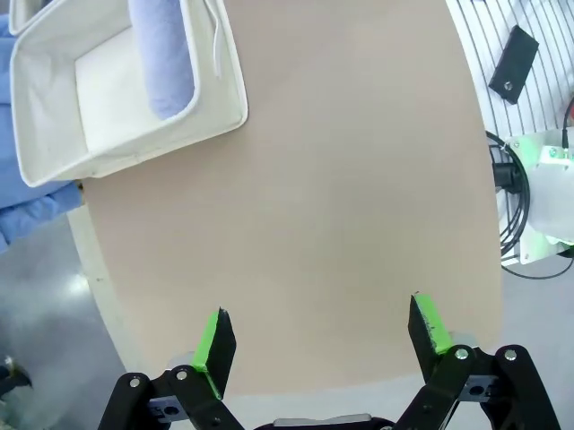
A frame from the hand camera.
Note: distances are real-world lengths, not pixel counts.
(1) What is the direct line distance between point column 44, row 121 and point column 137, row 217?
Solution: 8.2 in
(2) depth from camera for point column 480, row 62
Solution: 17.9 in
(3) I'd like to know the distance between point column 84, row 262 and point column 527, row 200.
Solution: 77.2 in
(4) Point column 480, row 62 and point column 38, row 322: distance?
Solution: 110.3 in
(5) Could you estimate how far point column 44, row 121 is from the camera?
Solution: 14.2 in
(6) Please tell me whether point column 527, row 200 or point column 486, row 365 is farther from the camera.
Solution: Point column 527, row 200
